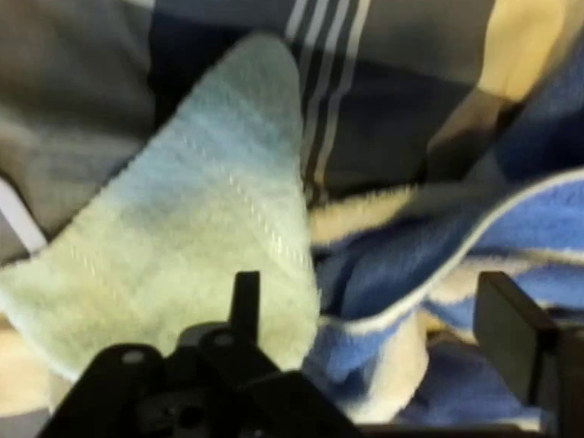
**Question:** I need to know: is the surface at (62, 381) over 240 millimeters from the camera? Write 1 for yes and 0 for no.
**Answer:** 1

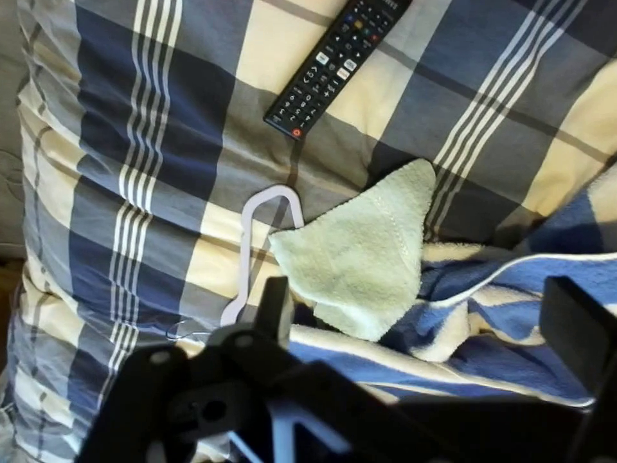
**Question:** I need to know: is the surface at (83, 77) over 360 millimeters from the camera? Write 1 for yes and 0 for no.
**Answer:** 1

